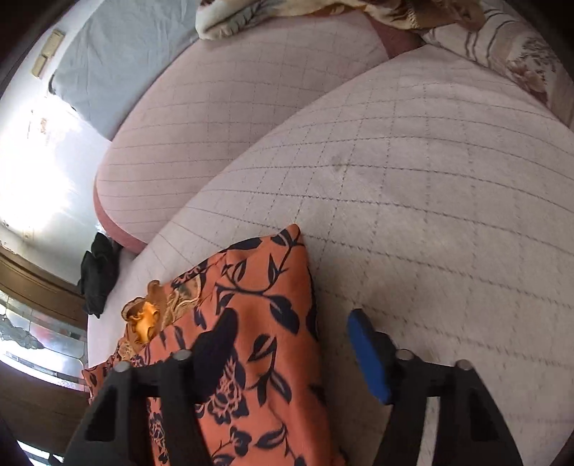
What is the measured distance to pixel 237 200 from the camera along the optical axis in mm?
203

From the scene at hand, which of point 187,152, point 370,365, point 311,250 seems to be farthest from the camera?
point 187,152

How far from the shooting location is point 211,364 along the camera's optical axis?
7.7cm

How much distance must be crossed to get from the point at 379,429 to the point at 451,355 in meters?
0.044

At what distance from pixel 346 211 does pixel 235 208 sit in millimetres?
111

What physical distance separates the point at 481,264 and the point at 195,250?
0.751ft

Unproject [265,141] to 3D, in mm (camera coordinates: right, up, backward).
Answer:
(-30, 127, -232)

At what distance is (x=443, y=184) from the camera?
0.097 meters

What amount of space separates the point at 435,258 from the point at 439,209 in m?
0.028

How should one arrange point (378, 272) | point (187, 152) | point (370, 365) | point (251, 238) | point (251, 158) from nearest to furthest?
point (370, 365), point (378, 272), point (251, 238), point (251, 158), point (187, 152)

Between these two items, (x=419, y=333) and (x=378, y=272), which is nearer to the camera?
(x=419, y=333)

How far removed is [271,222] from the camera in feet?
0.527

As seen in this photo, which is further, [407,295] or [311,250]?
[311,250]

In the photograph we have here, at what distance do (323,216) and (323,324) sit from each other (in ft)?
0.213

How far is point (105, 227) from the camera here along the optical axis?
1.253ft

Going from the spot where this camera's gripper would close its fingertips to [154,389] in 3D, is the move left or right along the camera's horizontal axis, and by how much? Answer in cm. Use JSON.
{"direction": "left", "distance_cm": 5.1}

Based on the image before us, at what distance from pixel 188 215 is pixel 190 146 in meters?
0.124

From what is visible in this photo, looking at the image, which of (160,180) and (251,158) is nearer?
(251,158)

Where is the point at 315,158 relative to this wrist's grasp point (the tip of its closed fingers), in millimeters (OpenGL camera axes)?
(18, 111, -36)

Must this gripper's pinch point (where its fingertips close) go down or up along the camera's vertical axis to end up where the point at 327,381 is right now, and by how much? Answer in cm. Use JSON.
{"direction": "down", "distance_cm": 2.5}

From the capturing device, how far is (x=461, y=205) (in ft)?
0.285

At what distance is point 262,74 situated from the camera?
0.765 ft

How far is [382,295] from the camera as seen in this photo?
3.76 inches

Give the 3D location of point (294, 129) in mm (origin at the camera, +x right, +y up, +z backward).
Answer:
(3, 129, -208)

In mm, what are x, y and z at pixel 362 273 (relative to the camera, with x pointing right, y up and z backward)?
(35, -11, -106)

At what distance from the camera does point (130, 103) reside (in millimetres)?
268

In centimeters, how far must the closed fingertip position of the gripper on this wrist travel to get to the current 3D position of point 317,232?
5.0
